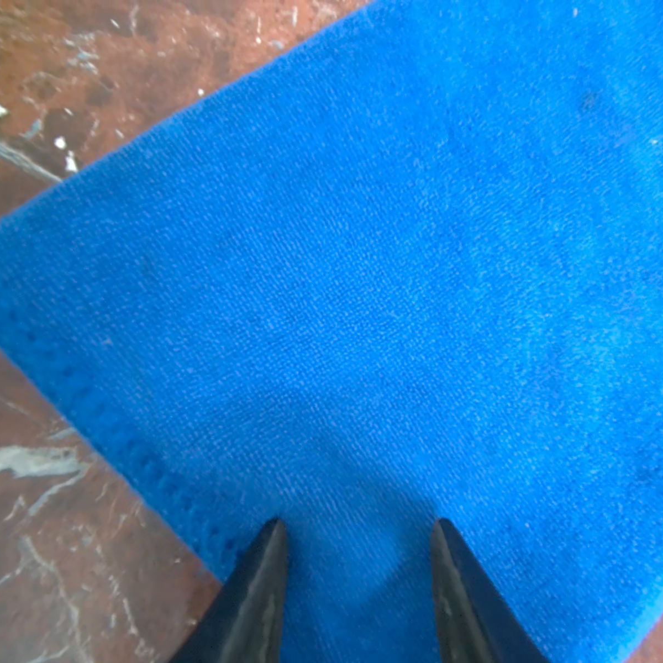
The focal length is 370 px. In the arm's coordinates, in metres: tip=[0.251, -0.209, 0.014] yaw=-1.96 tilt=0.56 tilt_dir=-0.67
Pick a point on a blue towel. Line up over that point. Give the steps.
Blue towel: at (487, 274)
Going straight down, the gripper lands at: (351, 534)
Offset right in the image: about 0.040 m
Offset up in the image: about 0.066 m
Image right, in the arm's axes = (cos(yaw), sin(yaw)) = (cos(-1.96), sin(-1.96)) = (-0.379, -0.925)
Image up, in the arm's axes = (-sin(yaw), cos(yaw)) = (0.925, -0.379)
Move = offset right * image right + offset up * image up = 0.040 * (-0.379, -0.925) + 0.066 * (0.925, -0.379) = (0.046, -0.062) m
New position = tip + move = (0.251, -0.209) + (0.046, -0.062) = (0.297, -0.271) m
Length of the move = sqrt(0.046^2 + (-0.062)^2) = 0.077 m
Lined up before the move (within 0.02 m)? 0.077 >= 0.02, so no
